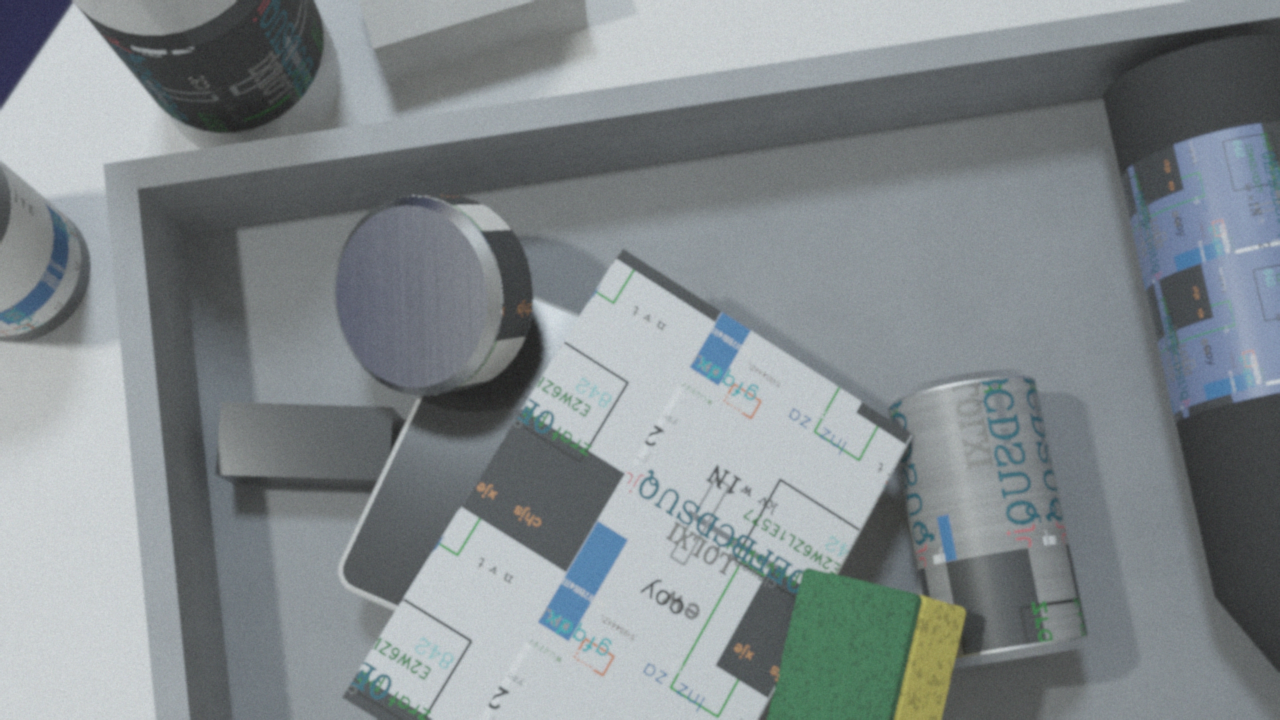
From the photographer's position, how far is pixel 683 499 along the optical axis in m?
0.700

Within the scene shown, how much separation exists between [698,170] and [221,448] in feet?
0.846

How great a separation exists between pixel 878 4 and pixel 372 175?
0.264 metres

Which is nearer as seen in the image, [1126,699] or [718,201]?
[1126,699]

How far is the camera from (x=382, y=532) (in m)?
0.734

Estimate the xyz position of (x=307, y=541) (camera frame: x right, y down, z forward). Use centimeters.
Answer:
(-15.3, 8.3, 77.6)

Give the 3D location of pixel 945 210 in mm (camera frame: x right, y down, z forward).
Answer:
(146, -71, 806)

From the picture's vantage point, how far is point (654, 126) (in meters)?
0.761

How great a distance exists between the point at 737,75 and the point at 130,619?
37.0 centimetres

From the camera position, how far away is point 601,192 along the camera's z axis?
2.655 ft

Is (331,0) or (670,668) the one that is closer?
(670,668)

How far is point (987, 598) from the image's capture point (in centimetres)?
70.5

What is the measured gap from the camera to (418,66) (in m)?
0.814

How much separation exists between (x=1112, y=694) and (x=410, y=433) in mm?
335

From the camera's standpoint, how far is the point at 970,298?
2.615 feet

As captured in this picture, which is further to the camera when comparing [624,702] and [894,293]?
[894,293]

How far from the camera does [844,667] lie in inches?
26.55
